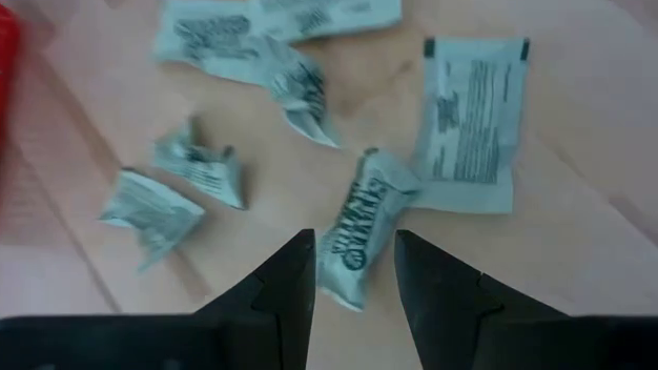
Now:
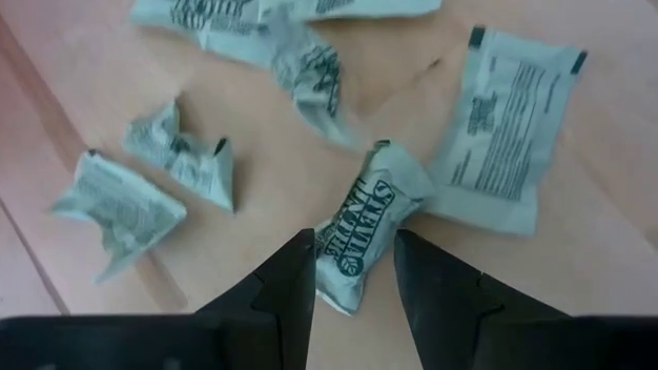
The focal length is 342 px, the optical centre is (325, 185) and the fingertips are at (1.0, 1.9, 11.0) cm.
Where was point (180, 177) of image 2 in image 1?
[197, 183]
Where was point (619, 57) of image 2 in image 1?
[563, 41]
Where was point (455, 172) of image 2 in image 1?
[435, 167]
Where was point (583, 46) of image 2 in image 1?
[527, 35]
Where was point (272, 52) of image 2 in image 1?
[265, 72]
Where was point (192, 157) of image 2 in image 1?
[205, 165]
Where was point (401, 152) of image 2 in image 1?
[387, 156]
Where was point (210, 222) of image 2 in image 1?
[225, 220]
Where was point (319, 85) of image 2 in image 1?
[304, 95]
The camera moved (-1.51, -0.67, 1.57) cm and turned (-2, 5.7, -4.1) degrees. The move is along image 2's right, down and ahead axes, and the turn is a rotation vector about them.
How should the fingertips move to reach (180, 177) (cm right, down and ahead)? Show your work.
Same point in image 1: (197, 183)
Lens distortion: small
Without the rotation = (197, 183) rotated by (2, -5.7, 4.1) degrees = (157, 160)
Disparity in x = 157 − 180 = -23 px
Pixels from centre = 157 − 325 = -168 px
Depth = (focal length × move right − pixels from centre × move ahead) ÷ disparity = (342 × (-1.51) − (-168) × 1.57) ÷ (-23) = (-516.42 − (-263.76)) ÷ (-23) = -252.66 ÷ (-23) = 11.0 cm
Right of the camera = (x − centre x) × depth ÷ focal length = (180 − 325) × 11.0 ÷ 342 = -4.7 cm
Down from the camera = (y − centre y) × depth ÷ focal length = (177 − 185) × 11.0 ÷ 342 = -0.3 cm
From the fingertips = (right, down, depth) − fingertips = (-4.7, -0.3, 11.0) − (1.0, 1.9, 11.0) = (-5.7, -2.2, 0.0) cm
Between the fingers? no
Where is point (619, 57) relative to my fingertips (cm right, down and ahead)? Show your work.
Same point in image 1: (563, 41)
Lens distortion: small
Without the rotation = (563, 41) rotated by (2, -5.7, 4.1) degrees = (528, 52)
Disparity in x = 528 − 619 = -91 px
Pixels from centre = 528 − 325 = 203 px
Depth = (focal length × move right − pixels from centre × move ahead) ÷ disparity = (342 × (-1.51) − 203 × 1.57) ÷ (-91) = (-516.42 − 318.71) ÷ (-91) = -835.13 ÷ (-91) = 9.2 cm
Right of the camera = (x − centre x) × depth ÷ focal length = (619 − 325) × 9.2 ÷ 342 = 7.9 cm
Down from the camera = (y − centre y) × depth ÷ focal length = (57 − 185) × 9.2 ÷ 342 = -3.4 cm
From the fingertips = (right, down, depth) − fingertips = (7.9, -3.4, 9.2) − (1.0, 1.9, 11.0) = (6.9, -5.3, -1.8) cm
Between the fingers? no
